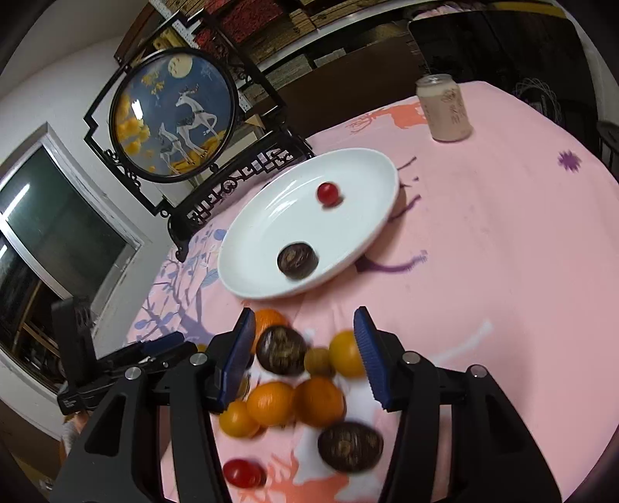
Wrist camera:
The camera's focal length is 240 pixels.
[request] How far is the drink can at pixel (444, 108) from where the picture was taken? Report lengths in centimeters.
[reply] Around 23 centimeters.
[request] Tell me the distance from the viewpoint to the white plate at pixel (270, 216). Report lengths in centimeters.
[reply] The camera is 37 centimeters from the white plate at pixel (270, 216).
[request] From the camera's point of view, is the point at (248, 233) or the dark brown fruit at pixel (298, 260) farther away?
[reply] My answer is the point at (248, 233).
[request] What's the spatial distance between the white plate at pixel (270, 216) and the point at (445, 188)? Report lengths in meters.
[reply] I get 0.26 meters.
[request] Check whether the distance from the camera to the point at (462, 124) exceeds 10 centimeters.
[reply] yep
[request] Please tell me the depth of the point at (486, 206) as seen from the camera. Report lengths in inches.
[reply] Roughly 7 inches from the viewpoint.
